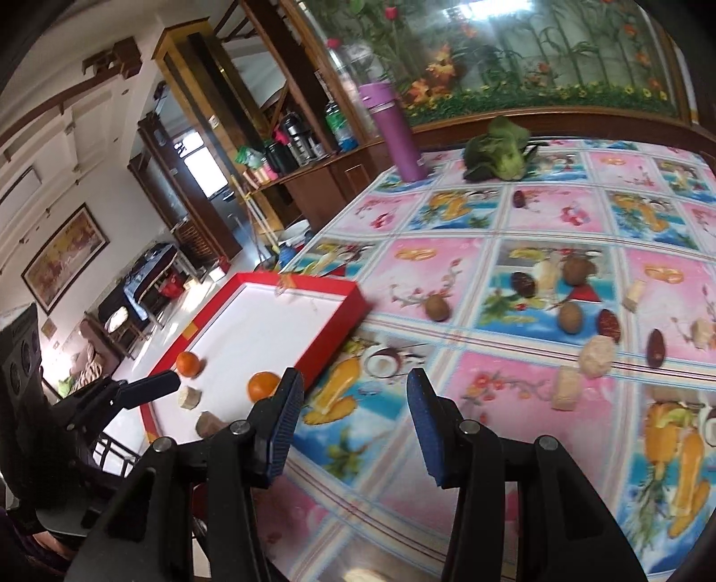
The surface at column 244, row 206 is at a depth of 83.2 inches.
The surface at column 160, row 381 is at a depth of 6.4 inches.
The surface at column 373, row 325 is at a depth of 10.3 inches.
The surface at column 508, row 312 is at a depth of 7.8 inches.
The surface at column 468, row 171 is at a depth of 15.0 inches.
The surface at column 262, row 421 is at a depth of 3.2 inches.
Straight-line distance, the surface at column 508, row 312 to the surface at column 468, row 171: 11.5 inches.
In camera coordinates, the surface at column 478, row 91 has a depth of 35.1 inches.
